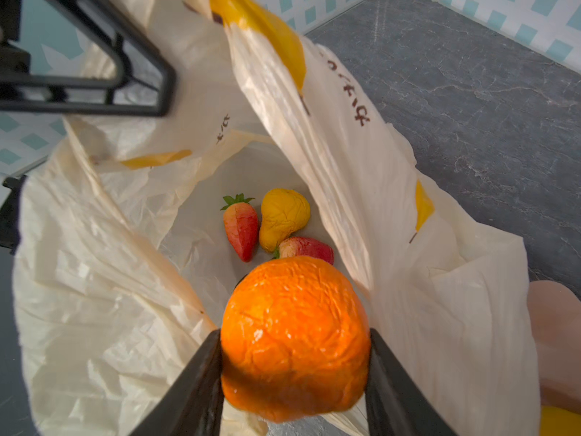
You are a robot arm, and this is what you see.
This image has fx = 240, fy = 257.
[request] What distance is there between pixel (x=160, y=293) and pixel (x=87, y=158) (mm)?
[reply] roughly 55 mm
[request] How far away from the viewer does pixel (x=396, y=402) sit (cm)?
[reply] roughly 6.7 cm
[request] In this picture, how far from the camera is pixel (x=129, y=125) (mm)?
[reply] roughly 82 mm
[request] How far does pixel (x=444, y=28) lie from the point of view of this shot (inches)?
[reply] roughly 17.7 in
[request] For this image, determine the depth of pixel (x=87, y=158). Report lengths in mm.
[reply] roughly 82 mm
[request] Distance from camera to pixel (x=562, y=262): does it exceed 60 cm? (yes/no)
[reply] no
